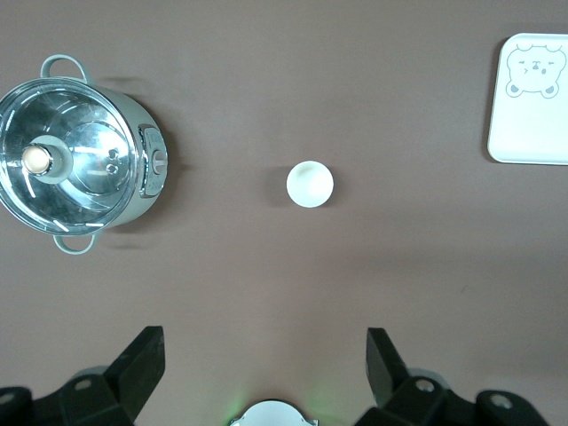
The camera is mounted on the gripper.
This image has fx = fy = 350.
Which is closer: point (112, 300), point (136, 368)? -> Between point (136, 368) and point (112, 300), the nearer to the camera turns out to be point (136, 368).
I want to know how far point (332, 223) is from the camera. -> The camera is separated from point (332, 223) by 66.8 centimetres.
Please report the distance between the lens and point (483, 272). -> Point (483, 272) lies at roughly 67.5 centimetres from the camera.
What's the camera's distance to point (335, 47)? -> The distance between the camera and point (335, 47) comes out to 61.5 centimetres.
